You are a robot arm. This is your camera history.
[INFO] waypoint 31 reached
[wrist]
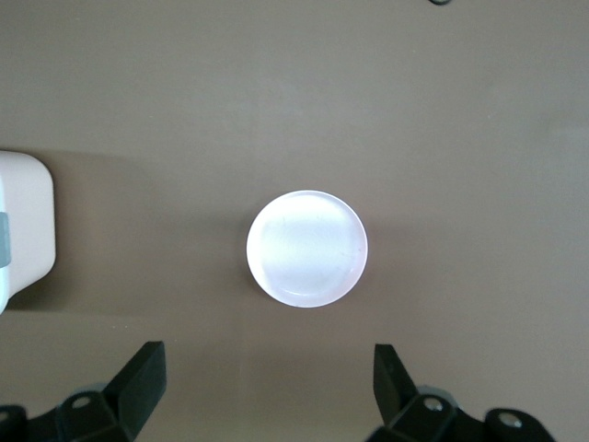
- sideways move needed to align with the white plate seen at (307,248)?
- Around 30 millimeters right.
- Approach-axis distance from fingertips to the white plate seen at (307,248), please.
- Roughly 397 millimeters ahead of the tips.
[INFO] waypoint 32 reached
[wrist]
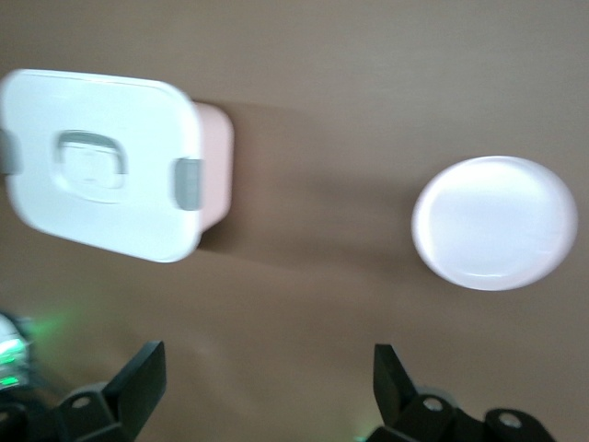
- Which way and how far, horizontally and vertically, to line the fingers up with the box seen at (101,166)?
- The move is 252 millimeters left and 99 millimeters up.
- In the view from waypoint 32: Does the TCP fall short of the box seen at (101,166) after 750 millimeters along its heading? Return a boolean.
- false
